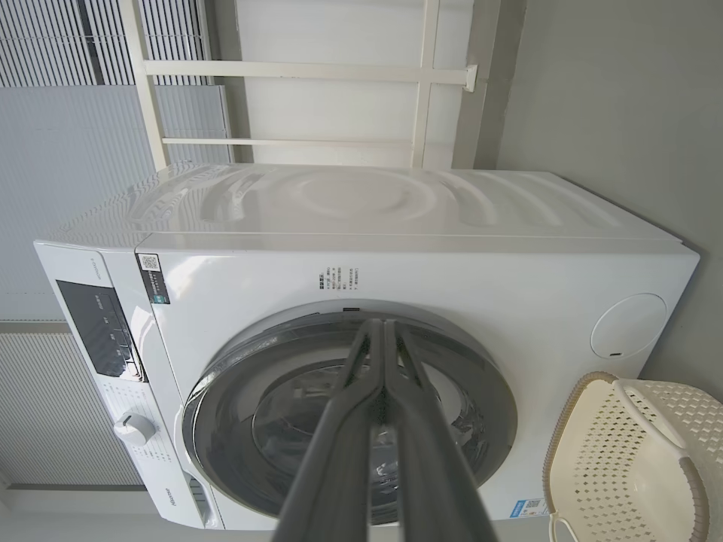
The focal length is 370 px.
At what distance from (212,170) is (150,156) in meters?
0.602

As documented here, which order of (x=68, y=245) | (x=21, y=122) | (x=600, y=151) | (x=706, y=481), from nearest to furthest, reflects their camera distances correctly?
(x=706, y=481) < (x=68, y=245) < (x=600, y=151) < (x=21, y=122)

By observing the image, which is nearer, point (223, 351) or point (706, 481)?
point (706, 481)

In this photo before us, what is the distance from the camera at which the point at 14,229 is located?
48.35 inches

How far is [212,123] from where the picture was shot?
1060 millimetres

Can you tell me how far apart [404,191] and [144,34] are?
2.898 ft

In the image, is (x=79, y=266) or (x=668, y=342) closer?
(x=79, y=266)

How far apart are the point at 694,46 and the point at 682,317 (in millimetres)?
347

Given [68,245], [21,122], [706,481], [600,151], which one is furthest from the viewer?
[21,122]

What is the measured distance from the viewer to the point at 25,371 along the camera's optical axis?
1.530 m

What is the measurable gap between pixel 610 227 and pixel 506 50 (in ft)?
2.050

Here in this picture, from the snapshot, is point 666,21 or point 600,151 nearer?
point 666,21

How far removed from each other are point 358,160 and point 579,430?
87.3 cm

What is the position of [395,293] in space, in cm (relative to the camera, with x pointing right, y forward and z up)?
(4.0, 42.5, -2.6)

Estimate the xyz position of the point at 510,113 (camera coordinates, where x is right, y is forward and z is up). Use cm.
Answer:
(38.6, 93.5, 40.9)

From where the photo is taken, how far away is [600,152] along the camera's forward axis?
2.023ft

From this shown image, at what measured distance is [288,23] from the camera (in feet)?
3.103

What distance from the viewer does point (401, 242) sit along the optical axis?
16.47 inches

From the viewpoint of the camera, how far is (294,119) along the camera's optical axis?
1.040m

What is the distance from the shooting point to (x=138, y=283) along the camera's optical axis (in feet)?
1.355

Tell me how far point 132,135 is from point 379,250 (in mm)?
1048

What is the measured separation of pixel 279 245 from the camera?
0.411m

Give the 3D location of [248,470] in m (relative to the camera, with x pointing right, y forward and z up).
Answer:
(-0.169, 0.551, -0.298)
